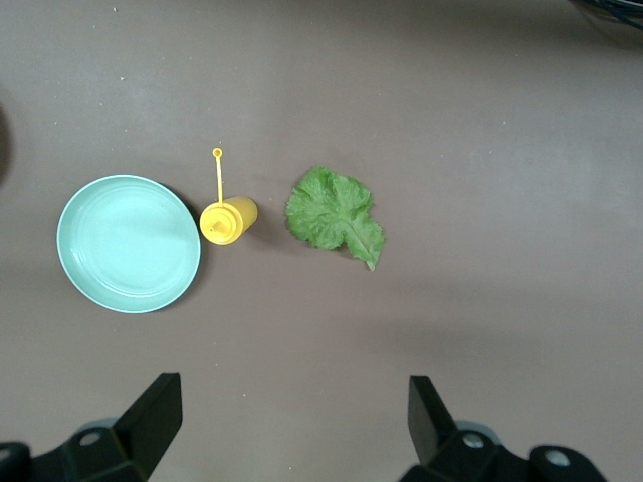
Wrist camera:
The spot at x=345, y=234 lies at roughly 54.9 centimetres from the camera.
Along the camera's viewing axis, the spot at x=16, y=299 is 57.7 centimetres out.
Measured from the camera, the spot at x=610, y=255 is 58.0 centimetres away.
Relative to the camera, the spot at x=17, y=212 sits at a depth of 55.7 centimetres.
